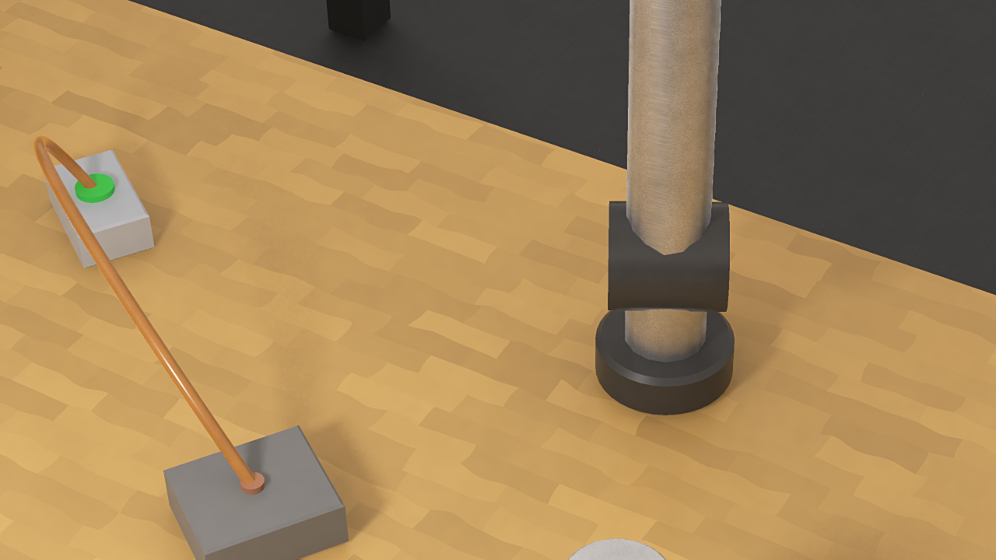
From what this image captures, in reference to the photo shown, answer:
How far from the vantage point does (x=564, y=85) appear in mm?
3111

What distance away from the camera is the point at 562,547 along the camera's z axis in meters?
1.421

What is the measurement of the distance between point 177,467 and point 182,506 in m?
0.034

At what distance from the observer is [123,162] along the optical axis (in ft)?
5.723

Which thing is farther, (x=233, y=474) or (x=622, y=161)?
(x=622, y=161)

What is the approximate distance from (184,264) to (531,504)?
0.361 meters

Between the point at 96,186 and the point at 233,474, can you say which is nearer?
the point at 233,474

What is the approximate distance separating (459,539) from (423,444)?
92 mm

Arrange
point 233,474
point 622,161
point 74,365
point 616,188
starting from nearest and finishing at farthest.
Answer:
1. point 233,474
2. point 74,365
3. point 616,188
4. point 622,161

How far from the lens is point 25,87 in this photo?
1.826m

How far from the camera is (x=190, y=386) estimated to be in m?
1.408

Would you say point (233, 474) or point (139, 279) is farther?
point (139, 279)

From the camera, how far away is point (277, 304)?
1610 mm

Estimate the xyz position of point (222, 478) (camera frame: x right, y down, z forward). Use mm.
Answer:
(-179, 129, 1425)

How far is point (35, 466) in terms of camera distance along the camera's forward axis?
148.9 centimetres

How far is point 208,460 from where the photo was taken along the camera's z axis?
1.437 meters

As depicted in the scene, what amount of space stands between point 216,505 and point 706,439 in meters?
0.335

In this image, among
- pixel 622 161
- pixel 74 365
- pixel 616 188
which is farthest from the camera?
pixel 622 161

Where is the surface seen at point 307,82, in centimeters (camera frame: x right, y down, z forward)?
(-15.8, -16.4, 182.2)

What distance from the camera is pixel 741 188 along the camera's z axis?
2923 mm

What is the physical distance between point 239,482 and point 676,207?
0.334m

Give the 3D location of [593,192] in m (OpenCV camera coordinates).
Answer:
(0.074, -0.068, 1.701)

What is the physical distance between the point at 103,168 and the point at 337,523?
0.415 metres
